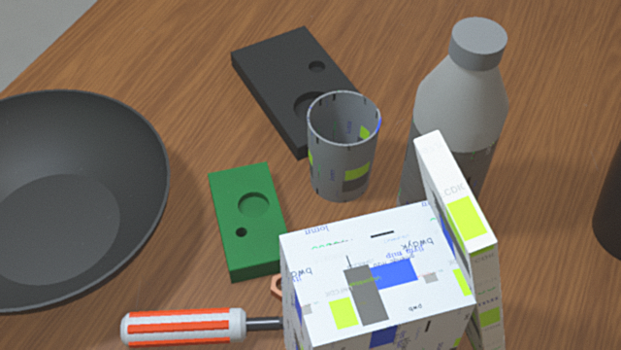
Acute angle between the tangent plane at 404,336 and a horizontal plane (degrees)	90
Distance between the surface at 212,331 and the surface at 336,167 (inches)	5.4
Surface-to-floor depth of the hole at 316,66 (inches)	0.3
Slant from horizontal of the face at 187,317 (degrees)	7
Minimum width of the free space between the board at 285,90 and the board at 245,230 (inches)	1.1
